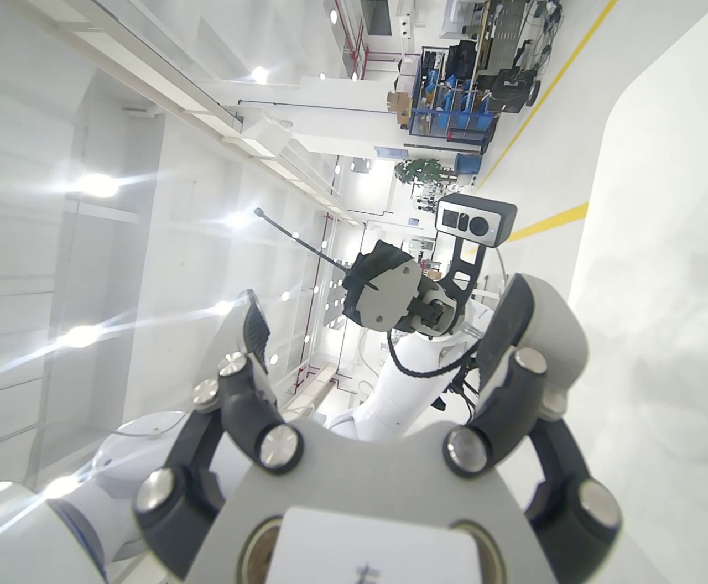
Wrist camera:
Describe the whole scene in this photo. A grey and black gripper with open fingers fills the foreground, with a white robot arm and another dark end tool beyond it. Behind them is a bright, white industrial hall with ceiling lights, red pipes, yellow floor lines and a cart of equipment. The view of the room appears turned on its side.
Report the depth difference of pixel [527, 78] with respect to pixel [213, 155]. -1.97 m
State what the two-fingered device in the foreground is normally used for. It is normally used for grasping and holding objects.
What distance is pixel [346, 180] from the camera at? 8.03 m
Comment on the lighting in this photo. The scene is brightly lit, with ceiling lights causing glare and streaks on the left side.
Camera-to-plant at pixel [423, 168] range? 5.47 m
